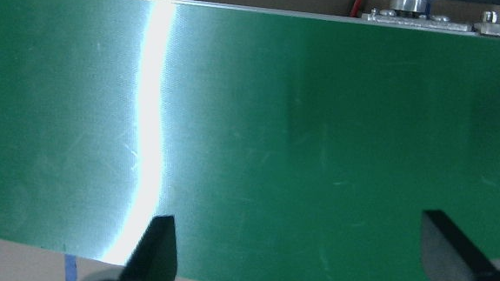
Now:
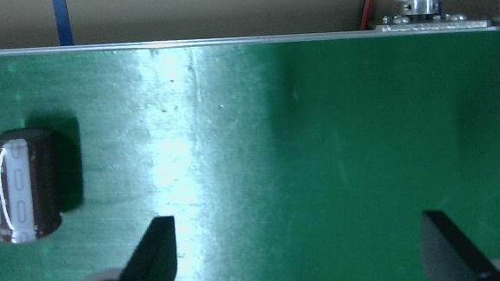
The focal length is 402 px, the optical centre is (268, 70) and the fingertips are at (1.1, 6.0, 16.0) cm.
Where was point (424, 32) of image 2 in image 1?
[407, 27]
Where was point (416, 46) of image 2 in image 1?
[399, 39]
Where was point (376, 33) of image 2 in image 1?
[363, 21]
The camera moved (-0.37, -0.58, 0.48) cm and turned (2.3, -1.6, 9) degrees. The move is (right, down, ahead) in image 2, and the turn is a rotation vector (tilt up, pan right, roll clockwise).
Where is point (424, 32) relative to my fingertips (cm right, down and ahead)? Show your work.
In image 1: (407, 27)
Lens distortion: small, but there's too little parallax to triangulate reliably
Estimated depth ≈ 18.1 cm
Right of the camera = (x - centre x) · depth / focal length = (424 - 268) · 18.1 / 402 = 7.0 cm
Down from the camera = (y - centre y) · depth / focal length = (32 - 70) · 18.1 / 402 = -1.7 cm
From the fingertips = (right, down, depth) - fingertips = (7.0, -1.7, 18.1) - (1.1, 6.0, 16.0) = (5.9, -7.7, 2.1) cm
If I closed now, would that point be between the fingertips? no
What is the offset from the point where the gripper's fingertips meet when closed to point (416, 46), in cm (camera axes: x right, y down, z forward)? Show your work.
In image 1: (399, 39)
Lens distortion: small
Without the rotation = (399, 39) rotated by (-2.3, 1.6, -9) degrees = (406, 34)
Shift in y = 34 - 46 = -12 px
Pixels from centre = 34 - 70 = -36 px
Depth = (focal length · move down - pixels from centre · move ahead) / shift = (402 · (-0.58) - (-36) · 0.48) / (-12) = (-233.16 - (-17.28)) / (-12) = -215.88 / (-12) = 18.0 cm
Right of the camera = (x - centre x) · depth / focal length = (416 - 268) · 18.0 / 402 = 6.6 cm
Down from the camera = (y - centre y) · depth / focal length = (46 - 70) · 18.0 / 402 = -1.1 cm
From the fingertips = (right, down, depth) - fingertips = (6.6, -1.1, 18.0) - (1.1, 6.0, 16.0) = (5.5, -7.1, 2.0) cm
If I closed now, would that point be between the fingertips? no
